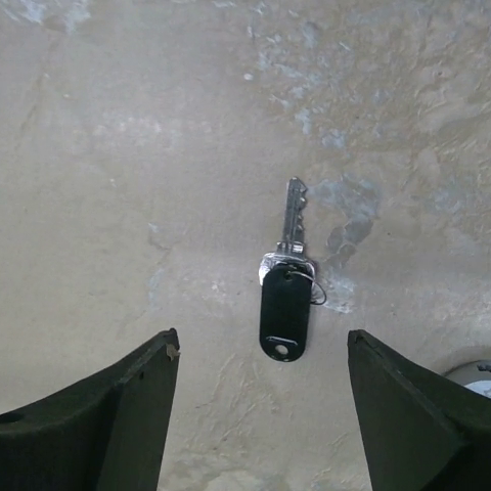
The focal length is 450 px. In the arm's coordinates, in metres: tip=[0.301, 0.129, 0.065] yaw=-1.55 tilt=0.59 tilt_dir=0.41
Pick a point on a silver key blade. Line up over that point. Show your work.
Silver key blade: pixel (288, 248)
Spot straight below the gripper: (290, 285)
Offset right in the picture ≈ -0.002 m
Offset up in the picture ≈ 0.015 m
Picture right, in the arm's axes = (cos(yaw), sin(yaw)) = (cos(-1.55), sin(-1.55)) = (0.021, -1.000)
Picture up, in the arm's axes = (-sin(yaw), cos(yaw)) = (1.000, 0.021)
Move = offset right · picture right + offset up · picture up = -0.002 · (0.021, -1.000) + 0.015 · (1.000, 0.021) = (0.015, 0.002) m
Goal = tip + move = (0.301, 0.129) + (0.015, 0.002) = (0.316, 0.131) m
Distance to move = √(0.015² + 0.002²) = 0.015 m
Lined up before moving (within 0.02 m)? 0.015 < 0.02, so yes
